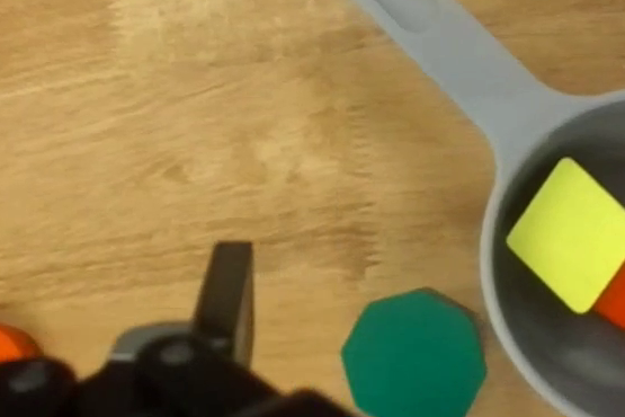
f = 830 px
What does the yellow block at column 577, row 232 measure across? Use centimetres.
2.9 cm
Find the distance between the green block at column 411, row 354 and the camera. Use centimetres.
22.3 cm
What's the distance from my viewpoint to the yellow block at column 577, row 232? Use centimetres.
21.8 cm
